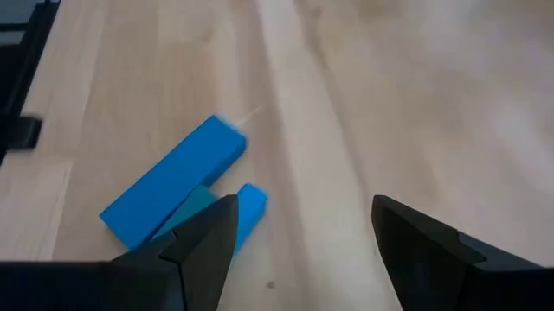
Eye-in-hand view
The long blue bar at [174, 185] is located 8.9 centimeters from the end effector's fingertips.
